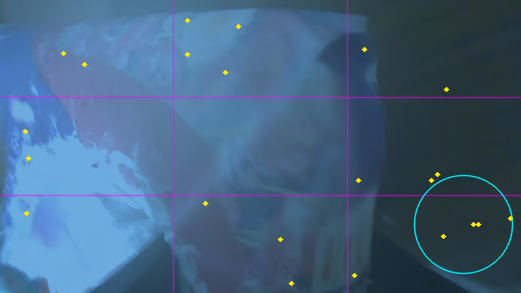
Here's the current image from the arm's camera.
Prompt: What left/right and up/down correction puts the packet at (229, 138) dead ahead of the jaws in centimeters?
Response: 0.6 to the left / 4.9 up

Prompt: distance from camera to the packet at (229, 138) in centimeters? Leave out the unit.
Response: 5.6

